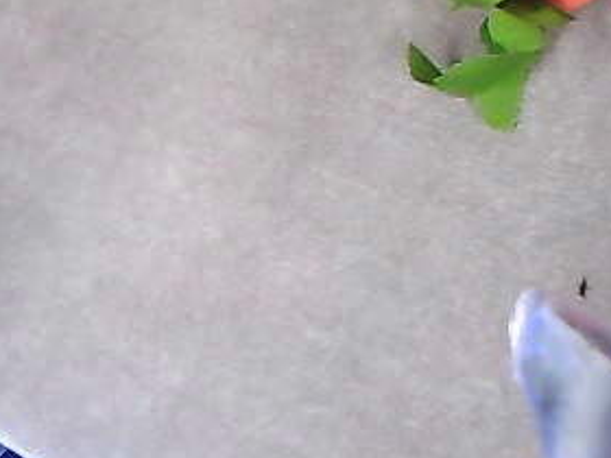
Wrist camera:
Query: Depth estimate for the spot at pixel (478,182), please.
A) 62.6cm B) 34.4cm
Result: B) 34.4cm
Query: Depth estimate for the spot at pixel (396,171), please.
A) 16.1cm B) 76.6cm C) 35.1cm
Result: C) 35.1cm
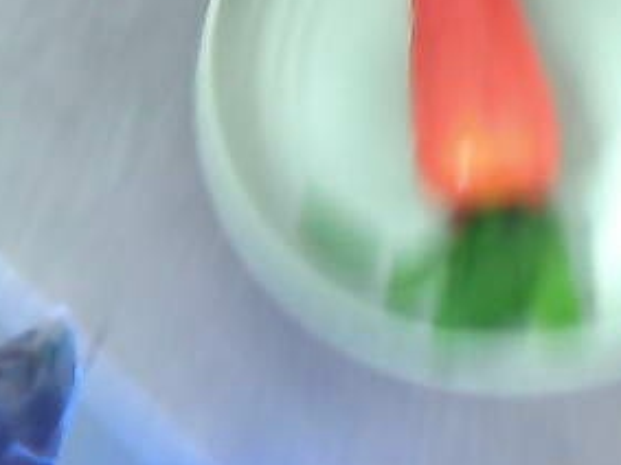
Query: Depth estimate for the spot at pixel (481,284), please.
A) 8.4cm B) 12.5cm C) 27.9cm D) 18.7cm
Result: C) 27.9cm
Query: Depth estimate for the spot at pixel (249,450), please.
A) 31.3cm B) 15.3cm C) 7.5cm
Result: A) 31.3cm
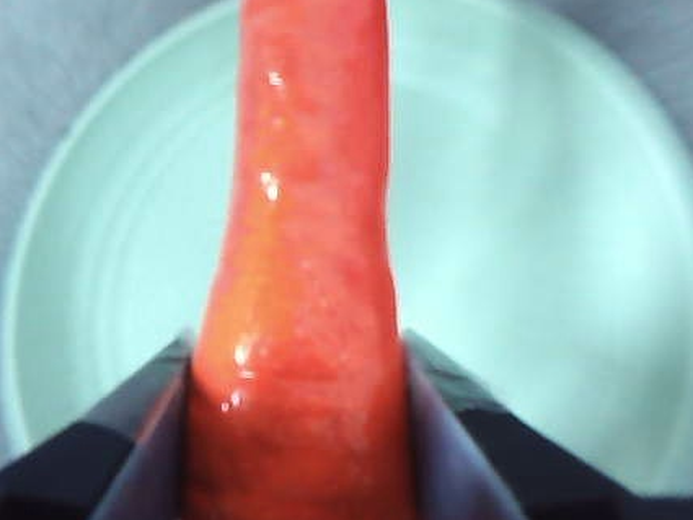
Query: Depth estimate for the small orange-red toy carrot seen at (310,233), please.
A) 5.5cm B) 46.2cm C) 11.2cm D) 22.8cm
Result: C) 11.2cm
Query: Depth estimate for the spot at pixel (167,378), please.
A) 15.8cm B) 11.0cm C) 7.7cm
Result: B) 11.0cm
